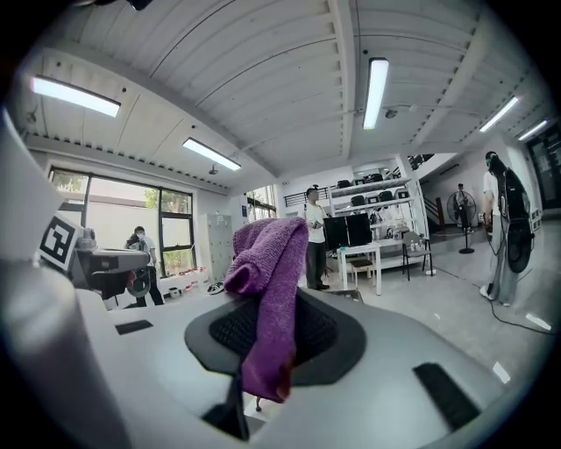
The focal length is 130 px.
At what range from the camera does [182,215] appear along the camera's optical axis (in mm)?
3181

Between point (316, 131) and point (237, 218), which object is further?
point (237, 218)

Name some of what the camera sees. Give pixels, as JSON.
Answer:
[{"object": "cloth", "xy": [267, 281]}]

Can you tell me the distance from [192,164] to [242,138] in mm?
1424

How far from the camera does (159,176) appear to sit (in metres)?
2.351

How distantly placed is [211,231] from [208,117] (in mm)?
2573

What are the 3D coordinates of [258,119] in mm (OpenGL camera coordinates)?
(-346, 1644, -1803)

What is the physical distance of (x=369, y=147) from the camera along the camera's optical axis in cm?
271.0

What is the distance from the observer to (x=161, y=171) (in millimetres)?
2369

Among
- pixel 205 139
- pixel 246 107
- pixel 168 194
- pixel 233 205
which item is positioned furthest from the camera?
pixel 233 205

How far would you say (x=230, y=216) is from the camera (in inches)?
154.18

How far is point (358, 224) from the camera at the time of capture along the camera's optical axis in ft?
6.200

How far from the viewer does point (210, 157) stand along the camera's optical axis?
200.1cm

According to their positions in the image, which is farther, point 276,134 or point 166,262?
point 166,262

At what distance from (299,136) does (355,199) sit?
1.755 meters

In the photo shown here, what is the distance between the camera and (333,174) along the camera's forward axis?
20.872ft

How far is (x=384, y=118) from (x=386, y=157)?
4.142 feet

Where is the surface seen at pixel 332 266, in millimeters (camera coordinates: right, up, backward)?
(1368, -1137, -3210)
